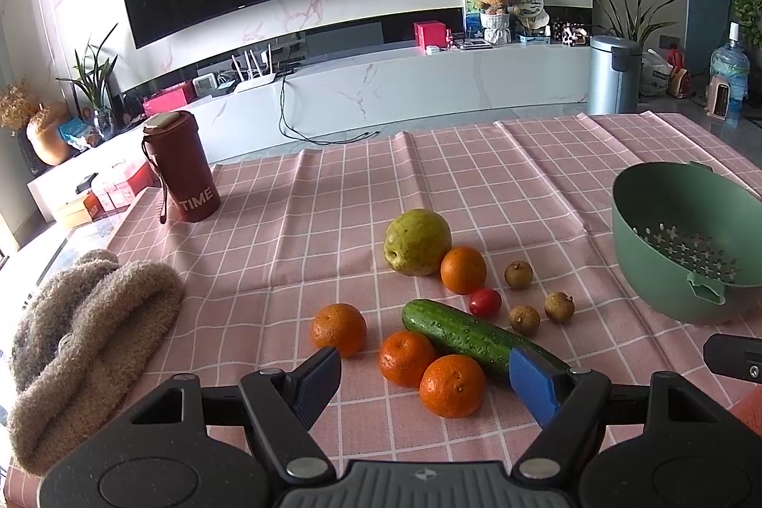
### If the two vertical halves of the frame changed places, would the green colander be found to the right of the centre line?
no

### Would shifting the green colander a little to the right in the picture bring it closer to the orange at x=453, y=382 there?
no

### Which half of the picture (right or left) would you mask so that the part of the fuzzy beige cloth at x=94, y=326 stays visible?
right

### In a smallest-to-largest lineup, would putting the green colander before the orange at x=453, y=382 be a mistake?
yes

